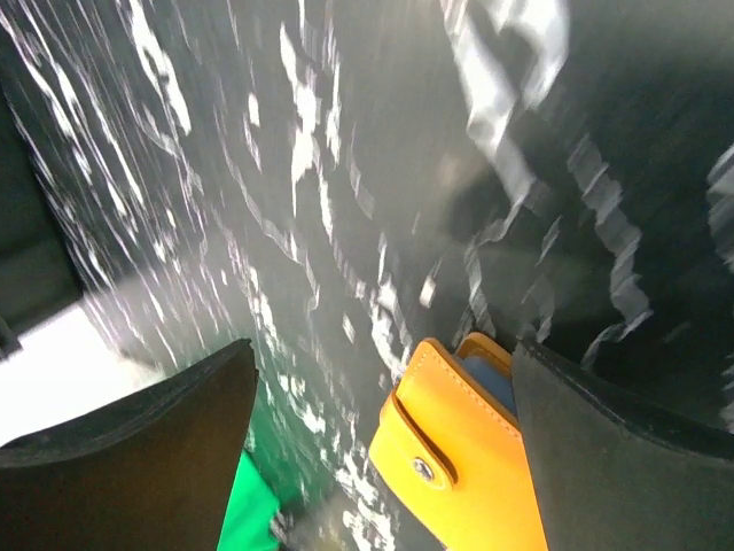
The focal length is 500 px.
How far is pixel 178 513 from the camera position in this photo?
9.4 cm

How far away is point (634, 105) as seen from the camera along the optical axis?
0.307ft

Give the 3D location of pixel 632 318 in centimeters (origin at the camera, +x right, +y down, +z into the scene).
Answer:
(6.5, 1.0, 11.8)

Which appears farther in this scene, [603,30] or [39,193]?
[39,193]

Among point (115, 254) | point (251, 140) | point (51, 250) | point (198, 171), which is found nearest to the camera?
point (251, 140)

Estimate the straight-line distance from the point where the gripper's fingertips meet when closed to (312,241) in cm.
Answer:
6.8

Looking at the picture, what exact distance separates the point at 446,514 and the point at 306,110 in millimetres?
149

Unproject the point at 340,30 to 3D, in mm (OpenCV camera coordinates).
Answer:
(-7, -66, 135)

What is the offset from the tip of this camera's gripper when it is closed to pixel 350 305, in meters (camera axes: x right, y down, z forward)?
(-0.011, -0.008, 0.059)

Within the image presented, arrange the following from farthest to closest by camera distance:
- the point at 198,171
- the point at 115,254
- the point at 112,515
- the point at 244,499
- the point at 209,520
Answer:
the point at 244,499, the point at 115,254, the point at 198,171, the point at 209,520, the point at 112,515

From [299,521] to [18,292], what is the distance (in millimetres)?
387

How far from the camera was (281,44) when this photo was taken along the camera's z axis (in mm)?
154

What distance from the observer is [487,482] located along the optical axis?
0.156m

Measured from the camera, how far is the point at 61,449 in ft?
0.223

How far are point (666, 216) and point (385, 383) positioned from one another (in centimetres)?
14.6

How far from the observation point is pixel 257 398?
37.0 cm

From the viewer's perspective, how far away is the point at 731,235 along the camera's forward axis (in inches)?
3.66

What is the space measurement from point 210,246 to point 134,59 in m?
0.097

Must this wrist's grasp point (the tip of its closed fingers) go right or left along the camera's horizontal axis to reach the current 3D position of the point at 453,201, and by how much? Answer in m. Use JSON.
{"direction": "right", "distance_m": 0.020}

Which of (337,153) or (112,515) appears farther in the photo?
(337,153)

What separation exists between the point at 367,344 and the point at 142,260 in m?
0.242

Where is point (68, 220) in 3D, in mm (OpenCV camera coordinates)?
(-283, -52, 482)

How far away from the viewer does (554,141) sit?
0.109 meters

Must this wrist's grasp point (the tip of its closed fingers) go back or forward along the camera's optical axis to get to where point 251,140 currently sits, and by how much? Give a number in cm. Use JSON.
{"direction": "forward", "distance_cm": 4.4}

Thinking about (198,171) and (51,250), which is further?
(51,250)

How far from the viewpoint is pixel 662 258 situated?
0.105m
